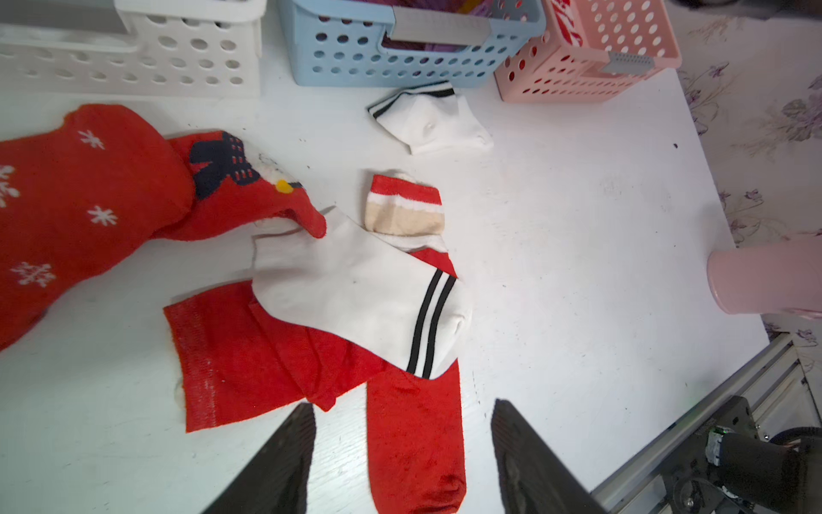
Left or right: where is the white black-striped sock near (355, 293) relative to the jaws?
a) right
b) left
b) left
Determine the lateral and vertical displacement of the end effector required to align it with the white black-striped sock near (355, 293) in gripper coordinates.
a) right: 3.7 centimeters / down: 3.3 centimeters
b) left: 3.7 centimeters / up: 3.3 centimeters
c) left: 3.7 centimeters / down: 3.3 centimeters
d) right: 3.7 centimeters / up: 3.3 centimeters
c) left: 3.7 centimeters / down: 3.3 centimeters
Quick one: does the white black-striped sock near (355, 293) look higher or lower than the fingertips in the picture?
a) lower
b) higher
b) higher
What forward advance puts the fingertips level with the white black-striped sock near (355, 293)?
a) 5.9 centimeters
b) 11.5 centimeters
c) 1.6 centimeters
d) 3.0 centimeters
b) 11.5 centimeters
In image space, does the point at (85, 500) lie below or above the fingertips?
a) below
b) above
a) below
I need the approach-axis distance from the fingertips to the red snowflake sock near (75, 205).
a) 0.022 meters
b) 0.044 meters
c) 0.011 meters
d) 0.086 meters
d) 0.086 meters
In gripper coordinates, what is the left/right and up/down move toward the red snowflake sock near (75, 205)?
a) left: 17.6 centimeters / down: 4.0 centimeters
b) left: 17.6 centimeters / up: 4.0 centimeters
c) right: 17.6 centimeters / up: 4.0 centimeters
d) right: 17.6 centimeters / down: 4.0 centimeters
b) left: 17.6 centimeters / up: 4.0 centimeters
